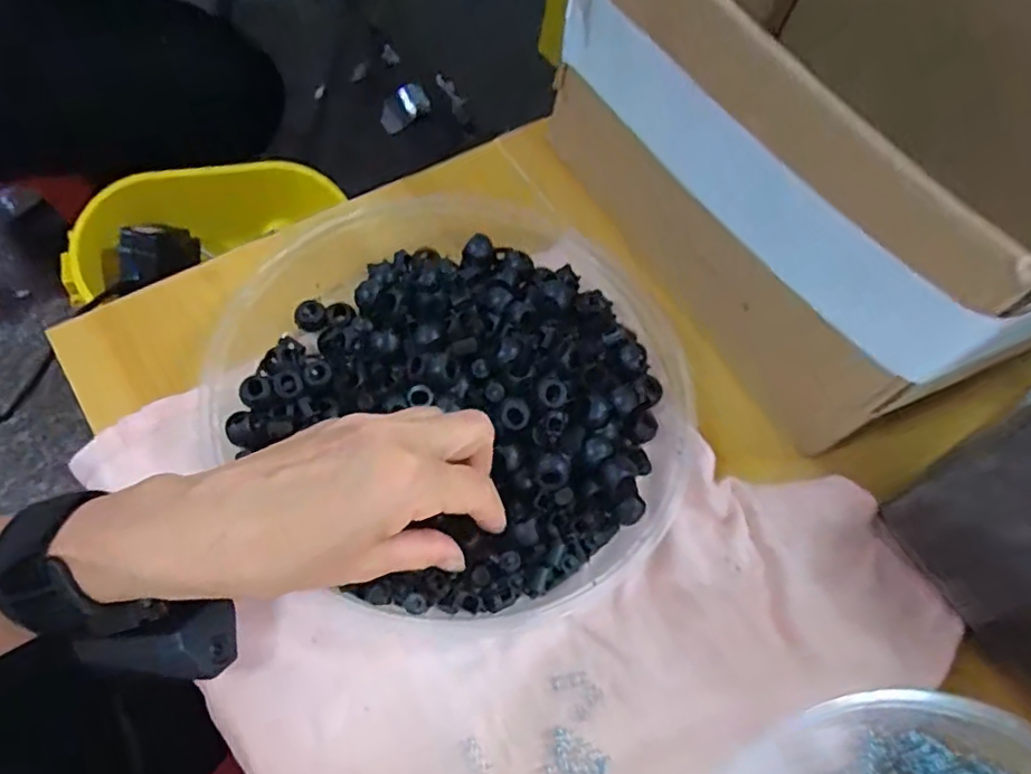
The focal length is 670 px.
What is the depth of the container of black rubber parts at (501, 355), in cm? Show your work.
Opposite edges: (202, 421), (697, 421)
True size ≈ 25.7 cm
Size in the image = 697 − 202 = 495 px
Depth = focal length × true size ÷ size in the image = 670 × 25.7 ÷ 495 = 34.8 cm
